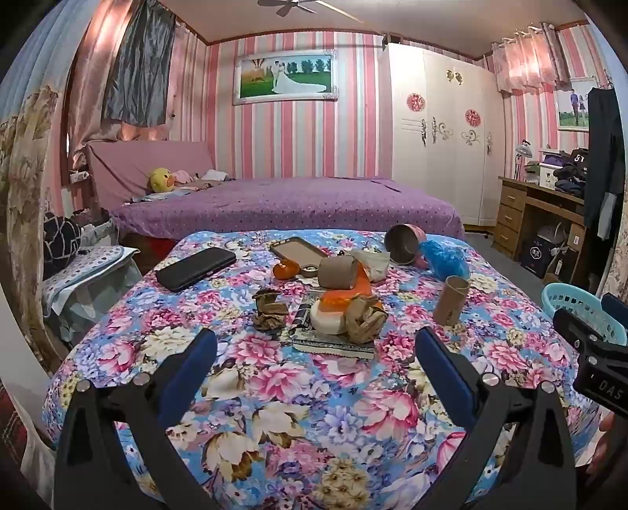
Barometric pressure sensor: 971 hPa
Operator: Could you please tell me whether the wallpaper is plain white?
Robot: No, the wallpaper is striped.
Operator: Give the 3D distance separating the spot near [334, 343] and the upright cardboard tube near [451, 300].
Robot: 0.154 m
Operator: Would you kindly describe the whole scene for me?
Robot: This is a bedroom with striped walls, a bed, a tall pale wardrobe and a wooden desk. In the foreground, a surface covered in floral fabric holds a pile of assorted items, including brown cylinders and a crumpled blue plastic bag. Dark gripper jaws reach in from the lower edge of the view.
Operator: If you stretched a string from the tipped pink can near [404, 243] straight to point [442, 197], how long would it be?
Robot: 2.396 m
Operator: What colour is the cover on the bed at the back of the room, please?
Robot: Purple
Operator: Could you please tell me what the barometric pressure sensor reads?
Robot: 971 hPa
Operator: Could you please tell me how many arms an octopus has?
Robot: Eight arms
